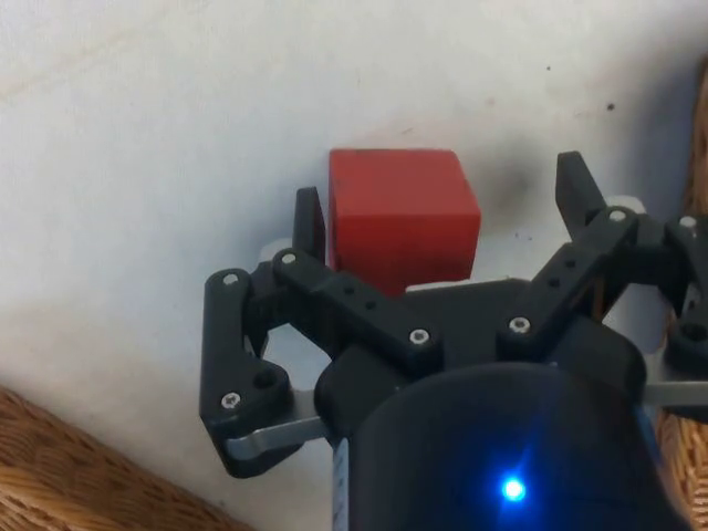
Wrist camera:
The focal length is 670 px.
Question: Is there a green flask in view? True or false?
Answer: false

